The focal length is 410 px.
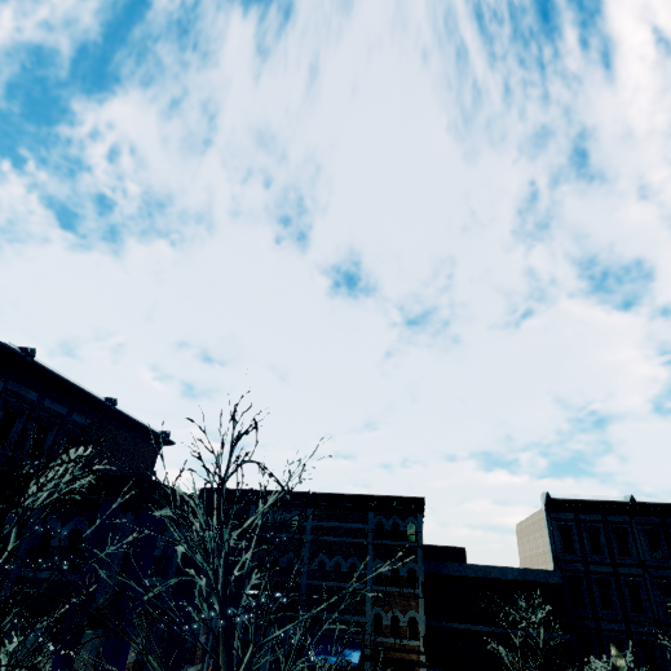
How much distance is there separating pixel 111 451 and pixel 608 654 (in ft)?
97.9

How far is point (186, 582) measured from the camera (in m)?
13.1

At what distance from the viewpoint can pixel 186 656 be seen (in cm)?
1417

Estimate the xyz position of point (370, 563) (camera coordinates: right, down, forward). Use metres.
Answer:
(2.08, 13.89, 24.28)

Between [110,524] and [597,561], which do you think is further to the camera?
[597,561]

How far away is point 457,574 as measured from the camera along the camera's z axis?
2517cm

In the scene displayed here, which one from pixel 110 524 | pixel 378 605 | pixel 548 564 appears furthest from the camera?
pixel 548 564

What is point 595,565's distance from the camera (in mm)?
25220

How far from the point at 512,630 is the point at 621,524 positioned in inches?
389

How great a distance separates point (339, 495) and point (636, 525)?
748 inches

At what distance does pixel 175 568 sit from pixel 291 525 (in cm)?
1404

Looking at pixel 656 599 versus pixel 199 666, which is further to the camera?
pixel 656 599

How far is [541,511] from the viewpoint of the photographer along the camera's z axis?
102ft

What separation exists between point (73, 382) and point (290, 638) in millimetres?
18126

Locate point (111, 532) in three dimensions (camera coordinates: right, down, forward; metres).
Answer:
(-6.16, 5.46, 11.00)

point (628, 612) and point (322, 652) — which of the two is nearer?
point (322, 652)

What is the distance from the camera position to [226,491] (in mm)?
28253

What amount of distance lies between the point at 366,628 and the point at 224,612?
2081 centimetres

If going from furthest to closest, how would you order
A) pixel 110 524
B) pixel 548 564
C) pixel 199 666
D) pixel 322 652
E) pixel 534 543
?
pixel 534 543 → pixel 548 564 → pixel 322 652 → pixel 199 666 → pixel 110 524

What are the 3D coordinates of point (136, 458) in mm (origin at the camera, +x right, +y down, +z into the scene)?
(-10924, 6846, 22150)

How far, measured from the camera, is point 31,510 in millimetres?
8266

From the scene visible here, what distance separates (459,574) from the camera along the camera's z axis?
25.1 meters

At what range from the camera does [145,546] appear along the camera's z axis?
11068mm
